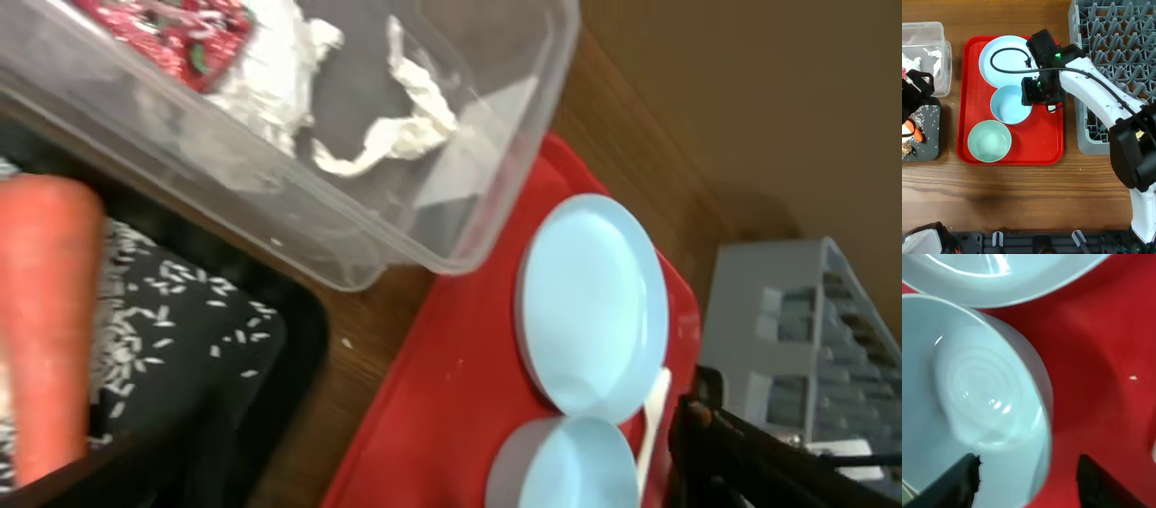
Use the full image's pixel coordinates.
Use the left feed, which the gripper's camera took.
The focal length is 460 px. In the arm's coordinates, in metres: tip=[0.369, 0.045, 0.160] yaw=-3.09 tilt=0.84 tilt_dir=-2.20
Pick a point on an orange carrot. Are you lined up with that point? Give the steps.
Orange carrot: pixel (50, 325)
Where the gripper would land if lowered straight down: (259, 363)
Gap right in the image ≈ -0.081 m
Gap up in the image ≈ 0.018 m
Image right, in the arm's axes = (cos(yaw), sin(yaw)) = (cos(-3.09), sin(-3.09)) = (-0.999, -0.052)
Image up, in the arm's axes = (-sin(yaw), cos(yaw)) = (0.052, -0.999)
Move = gap right × image right + gap up × image up = -0.081 × (-0.999, -0.052) + 0.018 × (0.052, -0.999) = (0.082, -0.014) m
Goal = tip + move = (0.369, 0.045) + (0.082, -0.014) = (0.451, 0.031) m
Distance to move = √(0.082² + (-0.014)²) = 0.083 m
Lined up (within 0.02 m)? 0.083 ≥ 0.02, so no
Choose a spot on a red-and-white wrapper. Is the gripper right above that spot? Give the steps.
Red-and-white wrapper: pixel (168, 28)
Where the gripper would land if lowered straight down: (259, 363)
Gap right in the image ≈ -0.056 m
Gap up in the image ≈ 0.153 m
Image right, in the arm's axes = (cos(yaw), sin(yaw)) = (cos(-3.09), sin(-3.09)) = (-0.999, -0.052)
Image up, in the arm's axes = (-sin(yaw), cos(yaw)) = (0.052, -0.999)
Move = gap right × image right + gap up × image up = -0.056 × (-0.999, -0.052) + 0.153 × (0.052, -0.999) = (0.064, -0.150) m
Goal = tip + move = (0.369, 0.045) + (0.064, -0.150) = (0.433, -0.105) m
Distance to move = √(0.064² + (-0.150)²) = 0.163 m
Lined up (within 0.02 m)? 0.163 ≥ 0.02, so no
